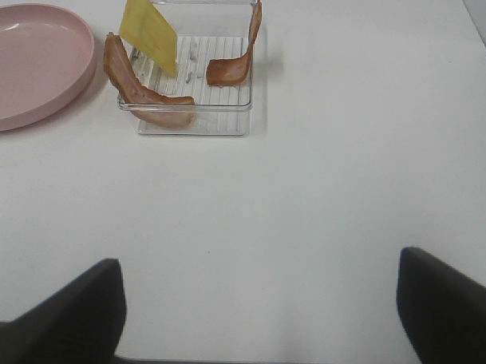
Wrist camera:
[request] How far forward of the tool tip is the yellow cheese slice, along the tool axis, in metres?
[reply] Approximately 0.384 meters
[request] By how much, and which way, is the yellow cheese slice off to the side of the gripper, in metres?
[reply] Left 0.115 meters
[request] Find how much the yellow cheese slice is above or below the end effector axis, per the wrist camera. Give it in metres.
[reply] Up 0.065 meters
